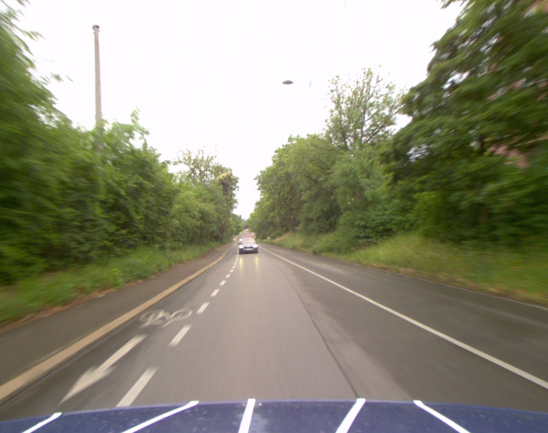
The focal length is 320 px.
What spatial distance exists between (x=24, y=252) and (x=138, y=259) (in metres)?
5.46

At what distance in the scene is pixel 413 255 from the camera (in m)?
13.3

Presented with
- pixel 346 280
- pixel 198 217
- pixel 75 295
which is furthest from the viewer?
pixel 198 217

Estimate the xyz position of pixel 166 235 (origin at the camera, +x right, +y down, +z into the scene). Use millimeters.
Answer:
(-6184, 1078, 18048)

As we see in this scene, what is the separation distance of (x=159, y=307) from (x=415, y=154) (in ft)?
37.6

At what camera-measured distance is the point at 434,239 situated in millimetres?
14408

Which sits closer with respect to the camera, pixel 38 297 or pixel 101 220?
pixel 38 297

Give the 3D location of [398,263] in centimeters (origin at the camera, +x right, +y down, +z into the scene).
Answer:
(540, 211, 1460)

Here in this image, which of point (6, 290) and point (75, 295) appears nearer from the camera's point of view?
point (6, 290)

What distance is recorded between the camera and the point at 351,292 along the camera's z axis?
31.9ft

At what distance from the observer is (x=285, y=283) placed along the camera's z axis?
11218 millimetres

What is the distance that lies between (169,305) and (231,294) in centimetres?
196

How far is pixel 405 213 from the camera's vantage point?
727 inches

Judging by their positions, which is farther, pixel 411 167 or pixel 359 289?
pixel 411 167

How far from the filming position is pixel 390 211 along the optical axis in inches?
779

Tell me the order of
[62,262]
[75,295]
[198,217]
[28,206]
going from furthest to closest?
[198,217]
[62,262]
[75,295]
[28,206]

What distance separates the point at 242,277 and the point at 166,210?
6.02 metres

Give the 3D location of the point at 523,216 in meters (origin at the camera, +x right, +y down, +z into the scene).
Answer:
(7.02, 0.02, 9.74)

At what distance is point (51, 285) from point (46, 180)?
2553 millimetres

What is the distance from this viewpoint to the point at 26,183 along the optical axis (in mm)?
6377

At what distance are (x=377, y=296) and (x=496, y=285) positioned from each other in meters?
3.01

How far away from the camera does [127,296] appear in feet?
28.0

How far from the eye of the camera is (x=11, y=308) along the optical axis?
5672 mm
